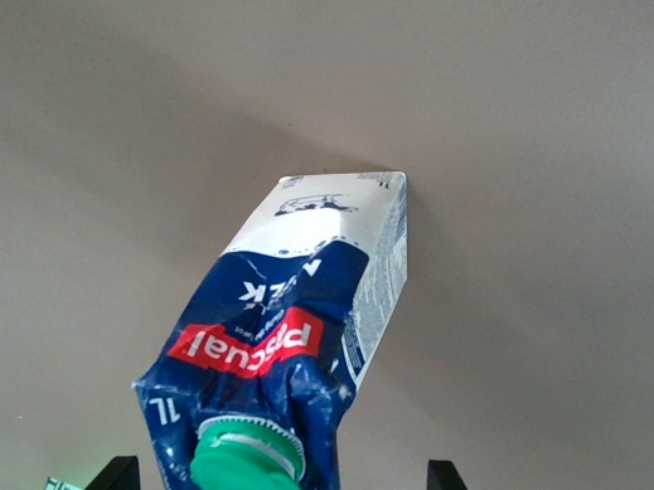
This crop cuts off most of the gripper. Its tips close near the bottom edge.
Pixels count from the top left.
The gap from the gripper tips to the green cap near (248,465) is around 0.044m.
